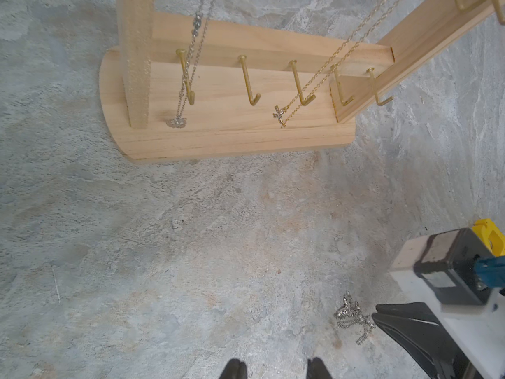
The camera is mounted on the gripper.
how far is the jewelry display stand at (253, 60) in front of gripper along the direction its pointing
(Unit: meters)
About 0.148 m
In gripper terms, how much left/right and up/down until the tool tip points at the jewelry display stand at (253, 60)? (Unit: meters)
Left 0.016 m, up 0.089 m
